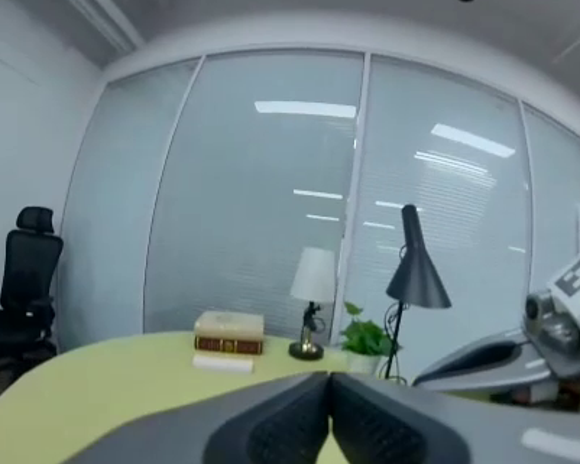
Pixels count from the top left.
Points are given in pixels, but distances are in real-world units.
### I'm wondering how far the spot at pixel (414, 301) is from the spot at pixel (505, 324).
About 108.3 cm

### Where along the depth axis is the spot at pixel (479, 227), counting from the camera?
About 89.3 cm

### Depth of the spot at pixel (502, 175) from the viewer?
About 90.7 cm

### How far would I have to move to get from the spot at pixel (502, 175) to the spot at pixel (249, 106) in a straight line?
About 152.9 cm

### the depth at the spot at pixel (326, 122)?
About 112.0 cm

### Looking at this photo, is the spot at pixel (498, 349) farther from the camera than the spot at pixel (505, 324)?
No

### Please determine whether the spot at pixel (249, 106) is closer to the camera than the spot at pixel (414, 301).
No

